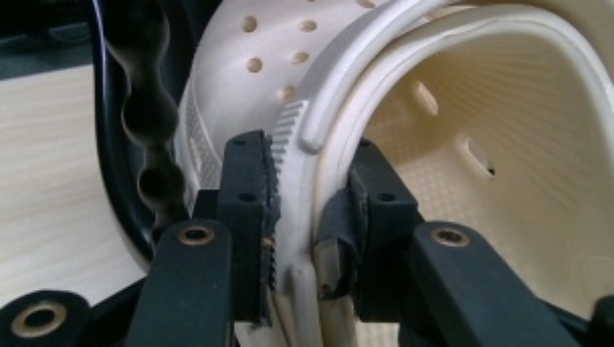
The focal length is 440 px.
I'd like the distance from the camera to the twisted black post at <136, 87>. The camera is 4.5in from the twisted black post at <136, 87>.
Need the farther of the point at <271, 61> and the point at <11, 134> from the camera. I'd go with the point at <11, 134>.
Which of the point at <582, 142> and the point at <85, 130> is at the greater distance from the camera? Farther: the point at <85, 130>
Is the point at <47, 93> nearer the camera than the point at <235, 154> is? no
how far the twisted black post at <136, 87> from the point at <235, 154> Just about 1.6in.
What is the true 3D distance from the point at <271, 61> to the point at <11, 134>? Somewhere around 13.3in.
